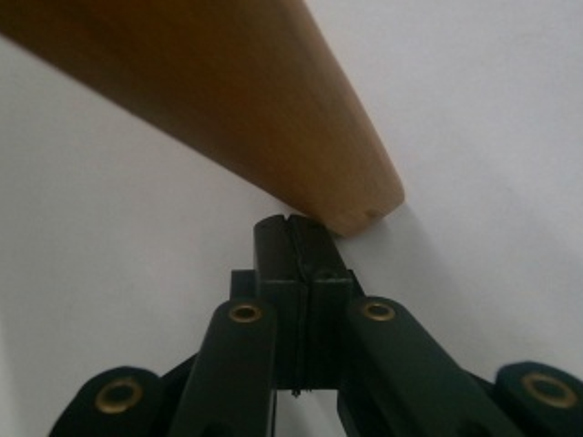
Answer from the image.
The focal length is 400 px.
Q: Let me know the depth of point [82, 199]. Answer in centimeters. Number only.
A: 12.5
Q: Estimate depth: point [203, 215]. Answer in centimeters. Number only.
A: 12.3
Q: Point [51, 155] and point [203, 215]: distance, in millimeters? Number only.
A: 62
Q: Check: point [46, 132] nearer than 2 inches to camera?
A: No.
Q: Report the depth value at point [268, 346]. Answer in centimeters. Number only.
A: 6.2
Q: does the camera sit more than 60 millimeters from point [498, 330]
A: Yes.
